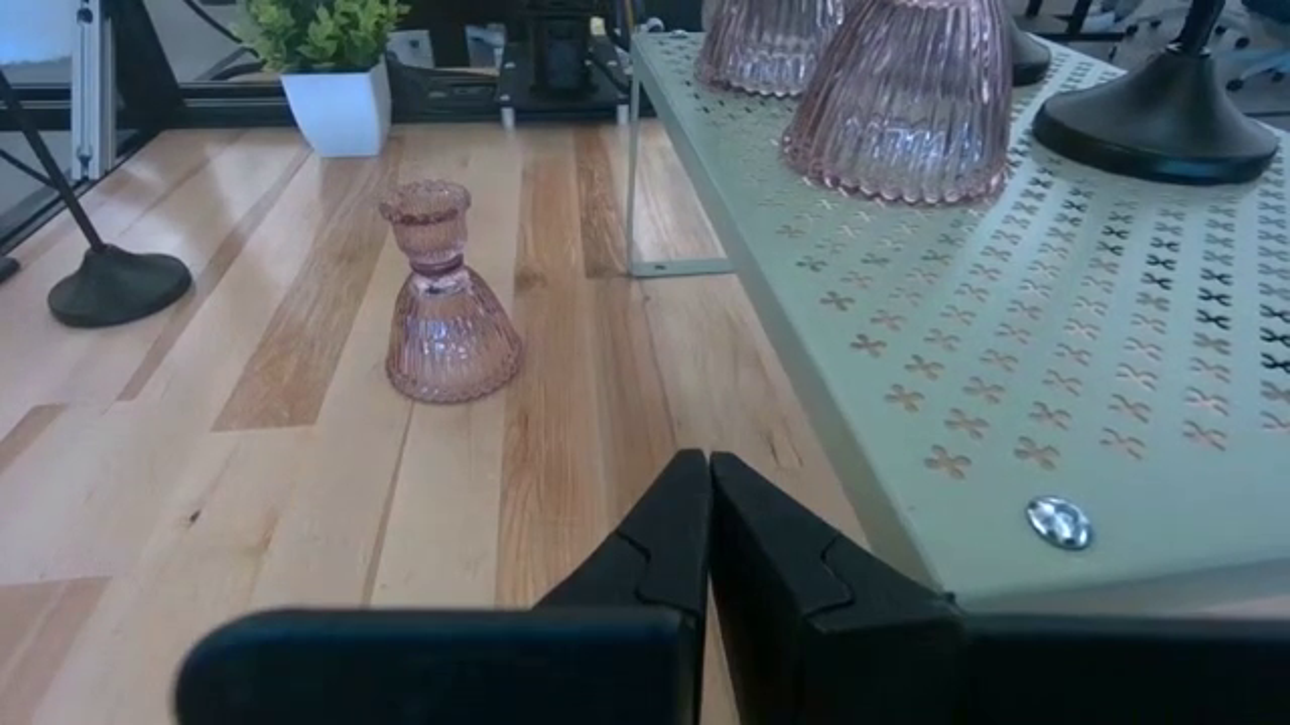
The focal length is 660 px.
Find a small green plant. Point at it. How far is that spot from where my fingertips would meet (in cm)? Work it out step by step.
Where the fingertips would meet: pixel (709, 479), depth ≈ 10.9 cm
Small green plant: pixel (311, 37), depth ≈ 46.9 cm
Ahead = object depth - fingertip depth = 46.9 - 10.9 = 36.0 cm
Right of the fingertips ≈ -25.1 cm
Down from the fingertips ≈ -25.6 cm
Straight-line distance = √(ahead² + right² + down²) = √(36.0² + (-25.1)² + (-25.6)²) = 50.8 cm
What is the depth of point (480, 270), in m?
0.406
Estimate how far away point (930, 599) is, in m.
0.063
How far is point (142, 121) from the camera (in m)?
0.564
